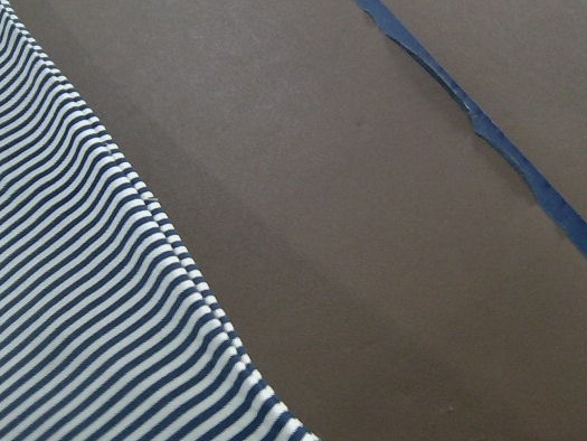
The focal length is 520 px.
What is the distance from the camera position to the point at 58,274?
0.696 feet

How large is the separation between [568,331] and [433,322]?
53 millimetres

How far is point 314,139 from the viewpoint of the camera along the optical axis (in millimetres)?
240

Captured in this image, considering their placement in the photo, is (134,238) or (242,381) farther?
(134,238)

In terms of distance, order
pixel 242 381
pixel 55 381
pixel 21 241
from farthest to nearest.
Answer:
pixel 21 241 → pixel 55 381 → pixel 242 381

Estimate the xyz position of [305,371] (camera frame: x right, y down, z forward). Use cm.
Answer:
(0.5, 6.1, 21.0)

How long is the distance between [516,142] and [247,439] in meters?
0.17

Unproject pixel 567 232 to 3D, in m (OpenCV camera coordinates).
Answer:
(0.115, 0.005, 0.217)

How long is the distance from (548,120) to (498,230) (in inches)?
2.24

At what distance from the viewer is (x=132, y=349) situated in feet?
0.61

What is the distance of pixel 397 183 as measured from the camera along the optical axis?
0.756 ft

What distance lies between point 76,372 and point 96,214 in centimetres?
6.4

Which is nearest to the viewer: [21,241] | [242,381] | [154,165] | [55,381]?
[242,381]

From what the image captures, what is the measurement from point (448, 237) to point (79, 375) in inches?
6.19

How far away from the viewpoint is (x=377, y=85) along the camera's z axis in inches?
9.67

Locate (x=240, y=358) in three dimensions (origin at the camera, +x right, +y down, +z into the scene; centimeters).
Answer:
(-1.8, 4.7, 17.4)

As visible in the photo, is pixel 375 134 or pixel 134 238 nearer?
pixel 134 238

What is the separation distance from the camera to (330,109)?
244 mm

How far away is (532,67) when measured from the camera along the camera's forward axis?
0.24 m

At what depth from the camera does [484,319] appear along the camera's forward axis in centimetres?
21.0

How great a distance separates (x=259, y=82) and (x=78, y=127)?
0.09m

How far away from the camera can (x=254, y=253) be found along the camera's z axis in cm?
22.7

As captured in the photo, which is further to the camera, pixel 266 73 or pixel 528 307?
pixel 266 73
